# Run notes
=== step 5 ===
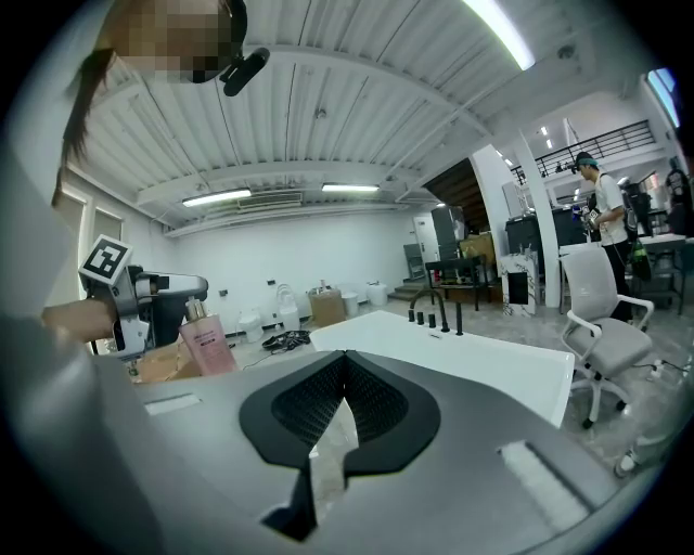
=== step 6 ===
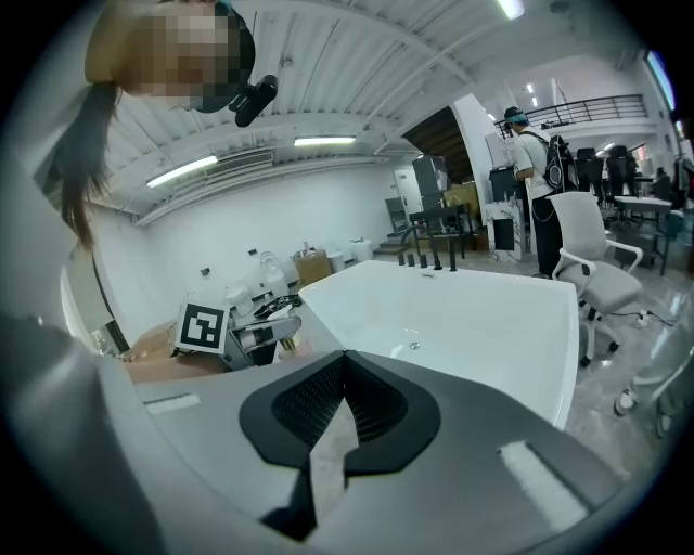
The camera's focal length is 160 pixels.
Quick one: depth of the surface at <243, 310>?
2.72 m, roughly.
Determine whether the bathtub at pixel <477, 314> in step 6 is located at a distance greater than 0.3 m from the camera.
Yep
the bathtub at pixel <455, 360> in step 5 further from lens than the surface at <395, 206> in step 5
Nope
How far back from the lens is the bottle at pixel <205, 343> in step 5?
Maybe 0.19 m.
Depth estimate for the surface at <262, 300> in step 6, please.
3.24 m or so.
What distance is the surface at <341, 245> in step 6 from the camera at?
Its depth is about 4.03 m.
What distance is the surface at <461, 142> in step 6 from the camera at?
Approximately 2.56 m.
